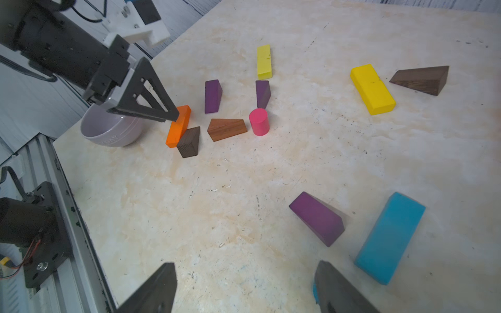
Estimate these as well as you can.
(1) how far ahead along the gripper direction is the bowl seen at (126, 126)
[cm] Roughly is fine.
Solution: The bowl seen at (126, 126): 25 centimetres.
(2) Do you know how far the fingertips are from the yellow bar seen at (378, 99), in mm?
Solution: Looks like 285 millimetres.
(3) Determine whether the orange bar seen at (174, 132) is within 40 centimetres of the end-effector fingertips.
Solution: yep
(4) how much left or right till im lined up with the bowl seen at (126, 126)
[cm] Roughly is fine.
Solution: Close to 22 centimetres left.
